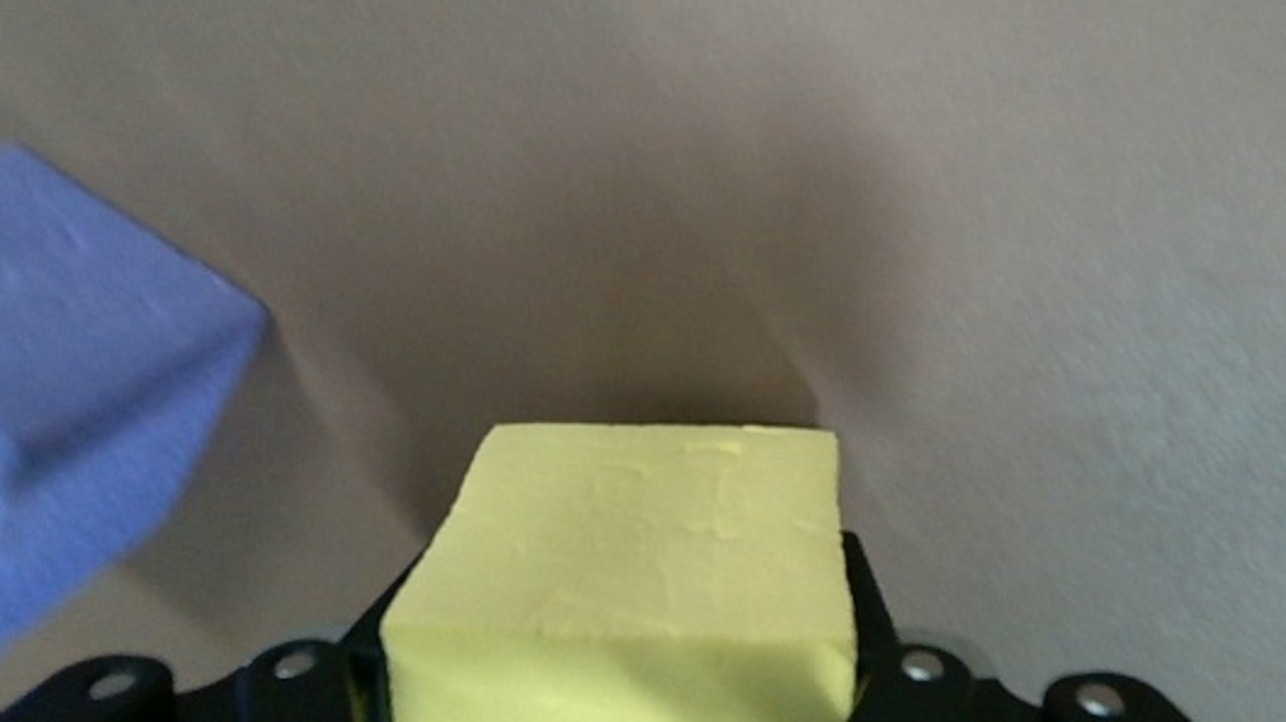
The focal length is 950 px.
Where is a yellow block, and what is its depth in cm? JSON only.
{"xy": [618, 633], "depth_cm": 12.0}
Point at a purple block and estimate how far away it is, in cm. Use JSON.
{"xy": [83, 348], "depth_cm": 14.8}
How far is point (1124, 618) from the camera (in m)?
0.177
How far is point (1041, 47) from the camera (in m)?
0.151
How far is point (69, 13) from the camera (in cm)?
17.2
